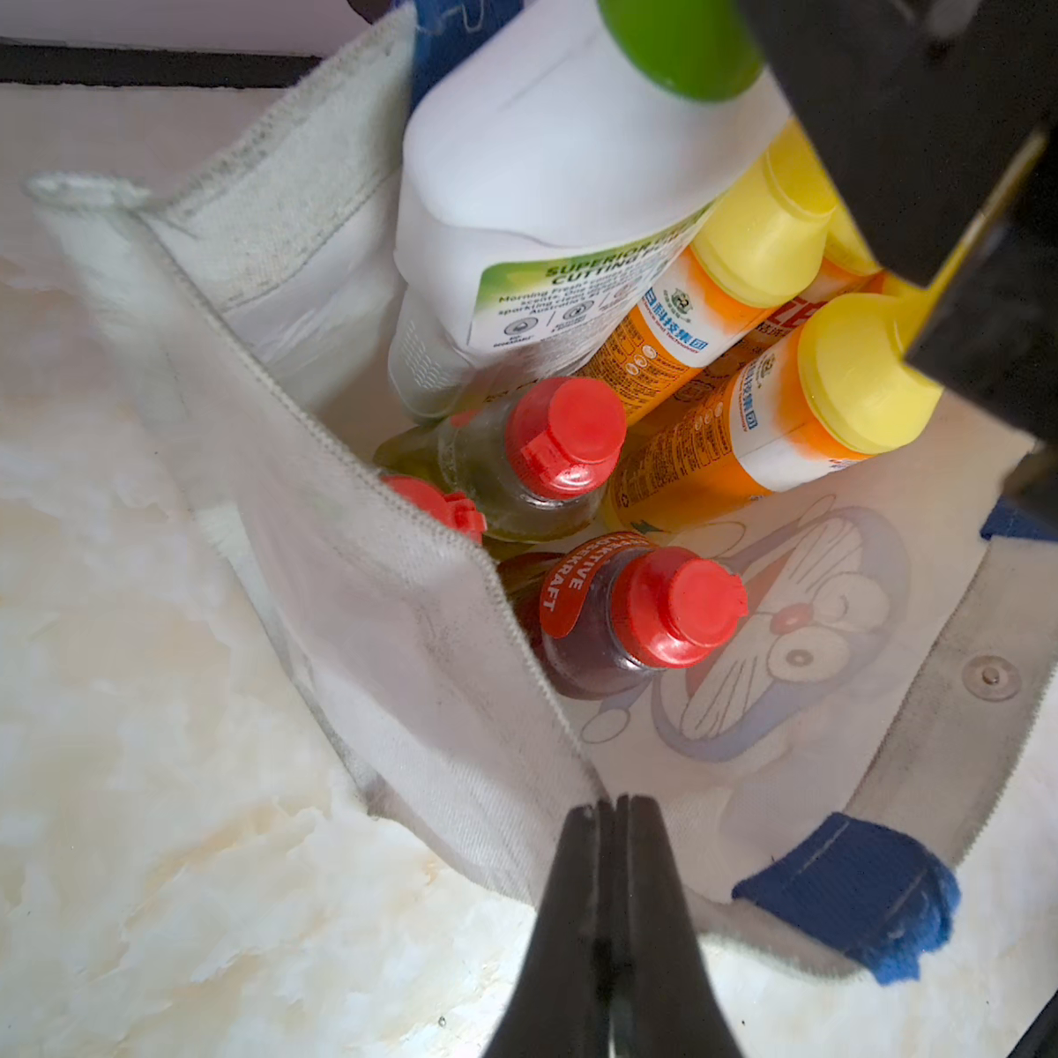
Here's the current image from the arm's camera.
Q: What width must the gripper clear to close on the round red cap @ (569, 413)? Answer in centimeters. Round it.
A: About 3 cm, judging by the image.
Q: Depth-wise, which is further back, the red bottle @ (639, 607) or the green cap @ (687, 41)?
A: I think the red bottle.
